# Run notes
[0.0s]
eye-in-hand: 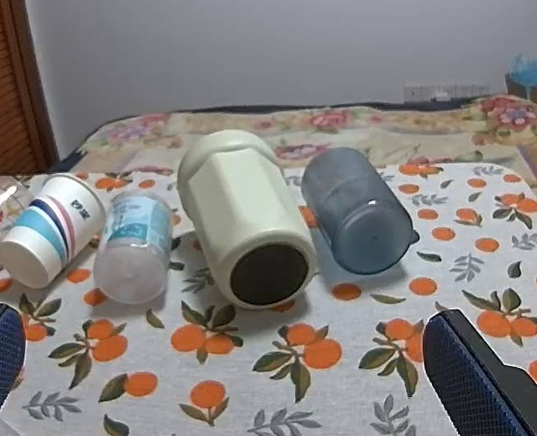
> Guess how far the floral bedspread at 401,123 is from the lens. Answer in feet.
5 ft
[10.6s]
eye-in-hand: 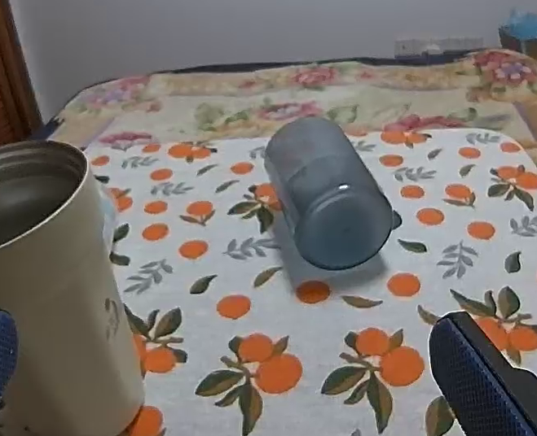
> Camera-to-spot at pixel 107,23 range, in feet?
7 ft
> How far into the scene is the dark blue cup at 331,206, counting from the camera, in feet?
1 ft
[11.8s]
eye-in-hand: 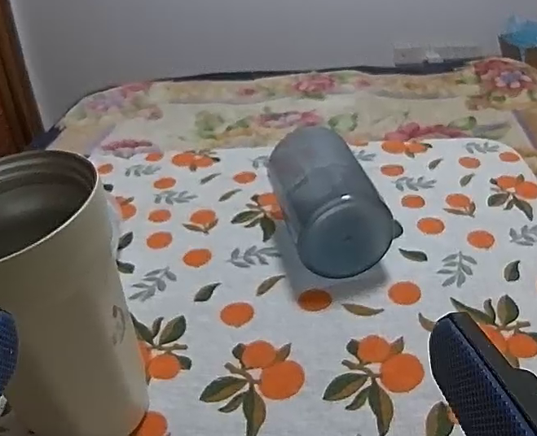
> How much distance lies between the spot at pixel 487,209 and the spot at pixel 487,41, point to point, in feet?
7 ft
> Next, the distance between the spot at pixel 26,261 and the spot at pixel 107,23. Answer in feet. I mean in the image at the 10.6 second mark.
8 ft
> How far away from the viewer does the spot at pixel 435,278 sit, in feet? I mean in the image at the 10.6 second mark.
1 ft
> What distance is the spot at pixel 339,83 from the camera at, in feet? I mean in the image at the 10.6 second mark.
4 ft
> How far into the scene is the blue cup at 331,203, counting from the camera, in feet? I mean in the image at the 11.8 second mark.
1 ft
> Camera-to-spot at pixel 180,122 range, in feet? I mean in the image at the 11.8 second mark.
4 ft
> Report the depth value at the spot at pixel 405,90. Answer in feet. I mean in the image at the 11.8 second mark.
4 ft
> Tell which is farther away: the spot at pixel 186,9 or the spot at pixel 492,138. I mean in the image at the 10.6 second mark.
the spot at pixel 186,9
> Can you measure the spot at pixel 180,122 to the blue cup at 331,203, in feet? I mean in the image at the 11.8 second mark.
3 ft
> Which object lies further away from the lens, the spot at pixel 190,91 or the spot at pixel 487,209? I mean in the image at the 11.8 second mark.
the spot at pixel 190,91
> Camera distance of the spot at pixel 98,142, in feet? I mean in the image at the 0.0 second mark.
5 ft
